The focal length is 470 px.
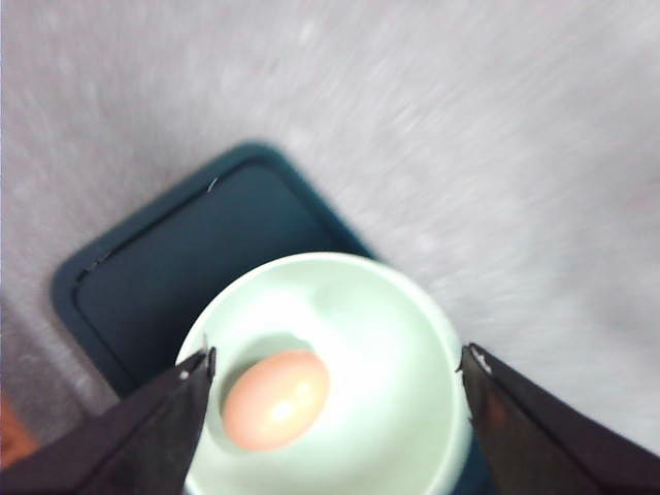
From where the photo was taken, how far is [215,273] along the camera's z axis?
28.6 centimetres

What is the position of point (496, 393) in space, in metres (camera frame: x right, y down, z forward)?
(0.034, 0.032, 0.103)

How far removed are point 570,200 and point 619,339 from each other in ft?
0.324

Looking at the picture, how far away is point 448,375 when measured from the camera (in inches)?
9.30

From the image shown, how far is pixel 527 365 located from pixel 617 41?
0.916 feet

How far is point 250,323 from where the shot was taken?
0.249 metres

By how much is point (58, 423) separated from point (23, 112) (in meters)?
0.199

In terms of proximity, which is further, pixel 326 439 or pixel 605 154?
pixel 605 154

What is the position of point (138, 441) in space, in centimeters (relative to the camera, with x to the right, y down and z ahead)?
(-3.7, 3.5, 8.5)

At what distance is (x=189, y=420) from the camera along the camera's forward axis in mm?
106

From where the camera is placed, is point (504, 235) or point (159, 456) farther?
point (504, 235)

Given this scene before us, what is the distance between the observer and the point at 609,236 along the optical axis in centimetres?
32.8

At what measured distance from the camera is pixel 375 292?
0.824 ft

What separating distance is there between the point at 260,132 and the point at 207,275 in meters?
0.106

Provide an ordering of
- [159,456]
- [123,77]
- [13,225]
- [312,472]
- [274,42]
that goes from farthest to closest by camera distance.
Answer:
[274,42]
[123,77]
[13,225]
[312,472]
[159,456]

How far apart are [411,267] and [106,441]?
0.241 metres

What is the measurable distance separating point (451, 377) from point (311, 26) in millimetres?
272

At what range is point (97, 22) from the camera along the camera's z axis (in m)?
0.335

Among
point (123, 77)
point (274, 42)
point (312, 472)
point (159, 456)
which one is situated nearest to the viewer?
point (159, 456)

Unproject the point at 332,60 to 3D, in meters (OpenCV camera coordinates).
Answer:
(-0.008, -0.138, 0.347)

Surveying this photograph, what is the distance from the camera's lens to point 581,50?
376mm

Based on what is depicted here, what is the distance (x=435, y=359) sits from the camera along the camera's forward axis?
0.243 meters
